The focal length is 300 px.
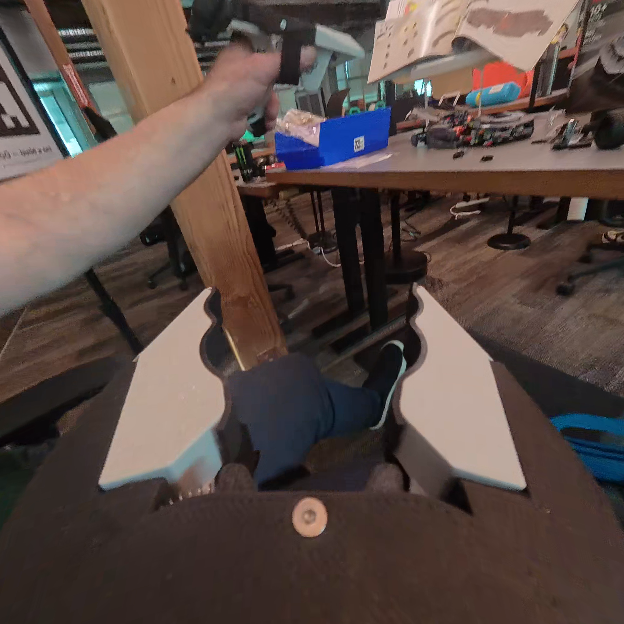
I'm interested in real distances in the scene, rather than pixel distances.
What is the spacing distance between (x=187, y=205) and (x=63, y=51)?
16.893ft

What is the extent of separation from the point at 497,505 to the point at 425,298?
77 millimetres

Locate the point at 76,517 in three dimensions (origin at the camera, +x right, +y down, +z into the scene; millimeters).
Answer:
(-42, 37, 53)

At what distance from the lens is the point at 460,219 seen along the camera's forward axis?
254.5 cm

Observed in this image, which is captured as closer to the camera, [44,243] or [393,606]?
[393,606]

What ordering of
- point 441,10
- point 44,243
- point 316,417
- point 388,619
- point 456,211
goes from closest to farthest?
point 388,619 < point 44,243 < point 316,417 < point 441,10 < point 456,211

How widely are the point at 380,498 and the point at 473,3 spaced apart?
112.9 cm

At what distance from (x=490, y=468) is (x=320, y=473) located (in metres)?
0.34

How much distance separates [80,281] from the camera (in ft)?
10.26

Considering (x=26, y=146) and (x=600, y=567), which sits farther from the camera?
(x=26, y=146)

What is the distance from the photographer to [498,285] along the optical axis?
5.242ft

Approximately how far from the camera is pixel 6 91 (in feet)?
2.04

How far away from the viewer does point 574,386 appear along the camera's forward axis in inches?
38.73

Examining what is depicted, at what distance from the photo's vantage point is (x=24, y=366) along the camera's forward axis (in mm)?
1830

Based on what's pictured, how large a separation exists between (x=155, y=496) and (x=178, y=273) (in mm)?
1439

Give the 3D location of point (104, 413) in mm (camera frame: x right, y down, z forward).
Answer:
(-50, 24, 71)

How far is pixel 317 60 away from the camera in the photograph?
1.143 ft

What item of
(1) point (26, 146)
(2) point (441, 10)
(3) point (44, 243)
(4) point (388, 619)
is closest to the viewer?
(4) point (388, 619)

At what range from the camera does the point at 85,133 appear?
4881 millimetres

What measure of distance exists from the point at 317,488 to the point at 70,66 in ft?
19.34

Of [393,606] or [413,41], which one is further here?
[413,41]

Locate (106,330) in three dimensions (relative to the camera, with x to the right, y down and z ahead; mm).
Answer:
(-1417, 126, 2046)

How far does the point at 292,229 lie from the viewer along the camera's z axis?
3295 millimetres
